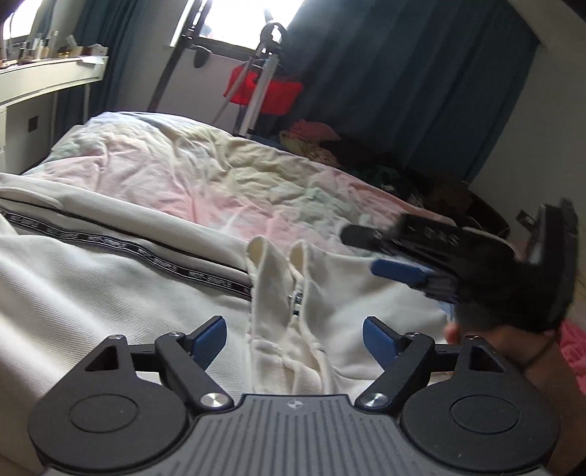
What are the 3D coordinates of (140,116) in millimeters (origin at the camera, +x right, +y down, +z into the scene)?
(-383, -337, 525)

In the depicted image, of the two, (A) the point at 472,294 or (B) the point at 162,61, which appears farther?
(B) the point at 162,61

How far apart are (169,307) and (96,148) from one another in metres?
0.358

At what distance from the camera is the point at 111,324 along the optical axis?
0.169 metres

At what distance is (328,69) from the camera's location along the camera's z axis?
4.696ft

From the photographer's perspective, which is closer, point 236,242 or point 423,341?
point 423,341

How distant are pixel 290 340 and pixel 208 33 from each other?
2.062 meters

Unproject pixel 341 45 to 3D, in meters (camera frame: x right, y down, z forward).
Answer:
(0.287, -1.322, 1.340)

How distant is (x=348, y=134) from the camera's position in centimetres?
168.6

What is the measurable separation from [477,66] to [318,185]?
1979 mm

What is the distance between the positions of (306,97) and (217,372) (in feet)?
5.694

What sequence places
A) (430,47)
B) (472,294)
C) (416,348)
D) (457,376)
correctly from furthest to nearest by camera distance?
1. (430,47)
2. (472,294)
3. (416,348)
4. (457,376)

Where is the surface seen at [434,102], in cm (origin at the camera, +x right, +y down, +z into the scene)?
(98.8, -107.9, 153.7)

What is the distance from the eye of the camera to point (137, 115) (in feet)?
1.750

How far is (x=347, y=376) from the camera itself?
235mm

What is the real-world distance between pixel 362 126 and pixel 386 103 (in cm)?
25.0

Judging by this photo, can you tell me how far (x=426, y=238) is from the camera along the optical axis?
173mm

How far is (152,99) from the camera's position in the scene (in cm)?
83.6

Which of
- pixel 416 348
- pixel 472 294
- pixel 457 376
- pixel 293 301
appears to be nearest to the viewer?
pixel 457 376

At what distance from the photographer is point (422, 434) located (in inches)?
1.76

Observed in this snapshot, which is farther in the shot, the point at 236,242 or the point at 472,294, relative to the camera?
the point at 236,242

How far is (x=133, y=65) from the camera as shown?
1.277m

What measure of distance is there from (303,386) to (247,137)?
1.192 m
